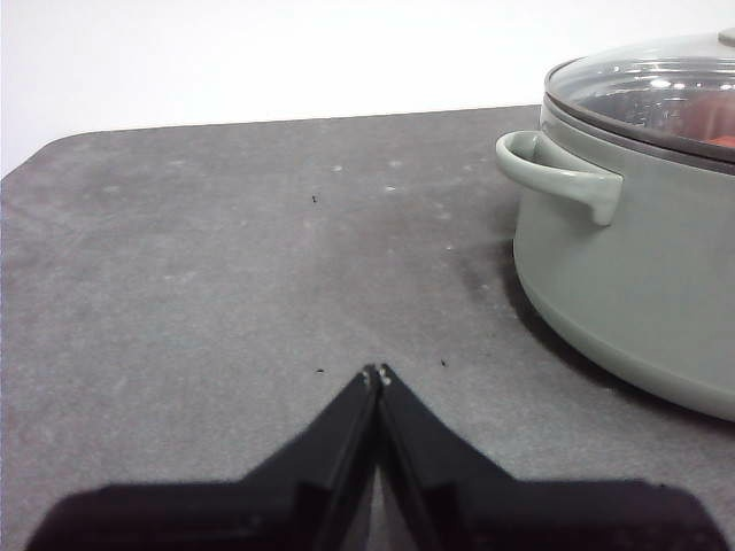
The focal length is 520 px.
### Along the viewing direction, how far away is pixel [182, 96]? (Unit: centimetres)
72.5 cm

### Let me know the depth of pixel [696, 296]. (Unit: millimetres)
224 mm

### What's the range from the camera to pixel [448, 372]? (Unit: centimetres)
30.6 cm

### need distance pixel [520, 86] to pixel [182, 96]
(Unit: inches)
19.3 in

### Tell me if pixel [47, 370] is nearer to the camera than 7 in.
no

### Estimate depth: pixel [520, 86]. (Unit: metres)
0.787 m

